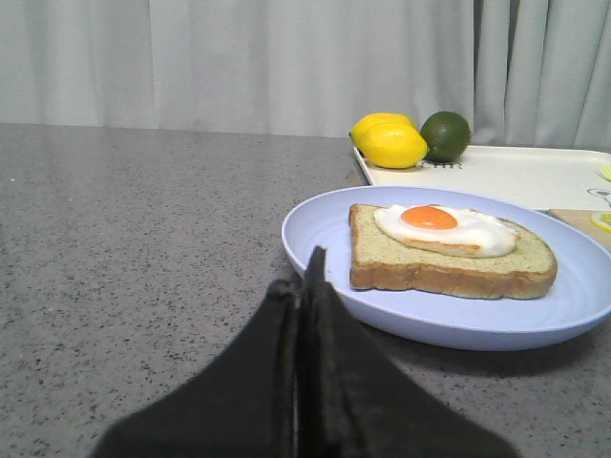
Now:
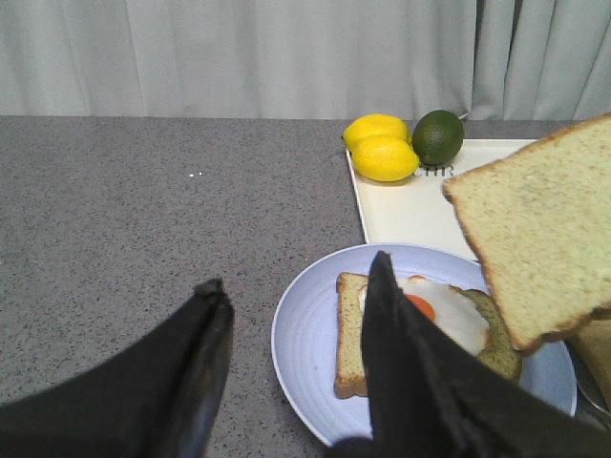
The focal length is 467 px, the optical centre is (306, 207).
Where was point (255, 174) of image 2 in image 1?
[262, 163]
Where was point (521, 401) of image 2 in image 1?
on the gripper
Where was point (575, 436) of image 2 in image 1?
on the gripper
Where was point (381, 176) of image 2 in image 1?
[389, 161]
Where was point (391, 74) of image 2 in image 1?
[395, 94]
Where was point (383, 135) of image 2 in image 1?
[391, 122]
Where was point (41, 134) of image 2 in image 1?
[52, 135]
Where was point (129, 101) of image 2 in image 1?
[142, 113]
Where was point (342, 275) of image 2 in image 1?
[355, 205]
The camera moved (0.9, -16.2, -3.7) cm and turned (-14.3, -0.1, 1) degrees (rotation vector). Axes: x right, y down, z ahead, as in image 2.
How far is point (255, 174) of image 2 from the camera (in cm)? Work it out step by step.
In image 1: (262, 163)
Lens distortion: small
Corrected for the turn = (262, 163) rotated by (14.3, 0.1, -1) degrees = (258, 41)
Disparity in y = 41 − 174 = -133 px
Pixels from centre = 41 − 207 = -166 px
Depth = (focal length × move down − pixels from centre × move ahead) ÷ disparity = (467 × (-16.2) − (-166) × (-3.7)) ÷ (-133) = (-7565.4 − 614.2) ÷ (-133) = -8179.6 ÷ (-133) = 61.5 cm
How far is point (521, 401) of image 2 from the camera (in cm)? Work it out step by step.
In image 1: it moves with the camera, so can't triangulate
Depth ≈ 7.1 cm
